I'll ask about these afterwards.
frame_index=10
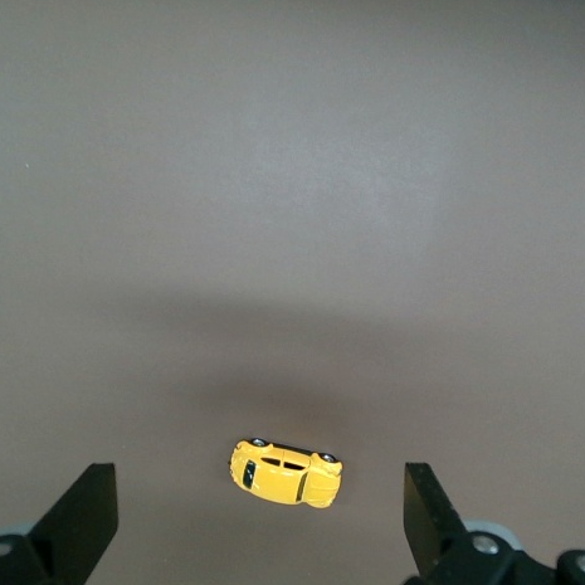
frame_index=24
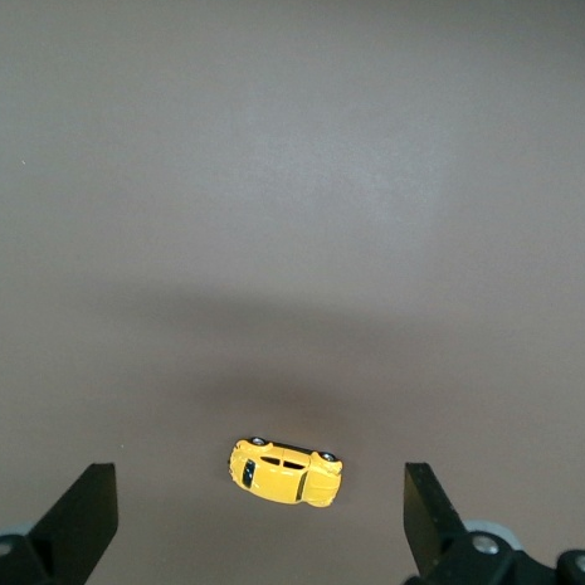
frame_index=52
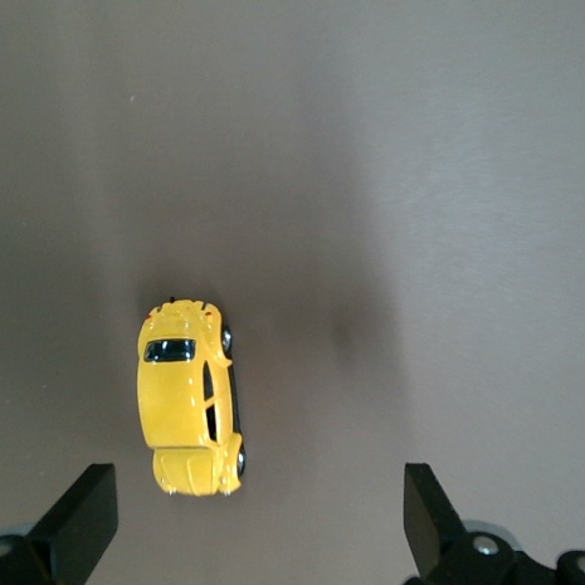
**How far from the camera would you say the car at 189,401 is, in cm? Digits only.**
23.1

